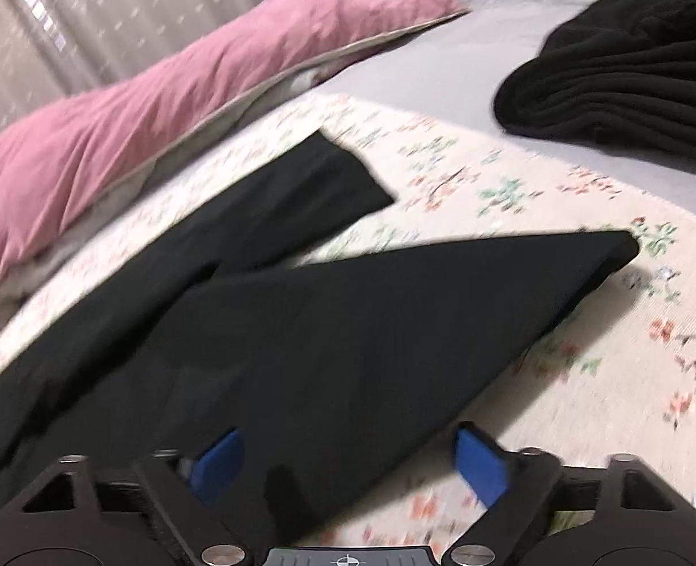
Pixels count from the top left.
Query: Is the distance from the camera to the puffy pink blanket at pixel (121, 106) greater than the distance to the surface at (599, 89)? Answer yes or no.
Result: Yes
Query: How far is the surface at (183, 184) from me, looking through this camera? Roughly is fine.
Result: Its depth is about 59 cm.
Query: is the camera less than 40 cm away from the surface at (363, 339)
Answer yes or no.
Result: Yes
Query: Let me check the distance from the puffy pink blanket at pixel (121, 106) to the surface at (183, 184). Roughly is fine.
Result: 24 cm
